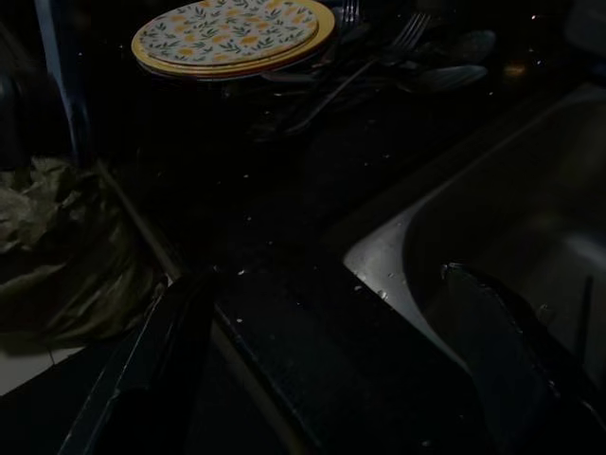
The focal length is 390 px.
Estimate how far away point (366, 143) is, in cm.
29.4
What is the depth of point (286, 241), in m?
0.23
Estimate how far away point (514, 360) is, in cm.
7.5
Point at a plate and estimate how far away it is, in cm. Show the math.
Position in the image: (209, 32)
Opposite edges: (140, 33), (314, 33)
Span in pixels = 314 - 140 = 174 px
Actual span ~ 17.9 cm
Depth = focal length * actual span / span in pixels = 390 * 17.9 / 174 = 40.1 cm
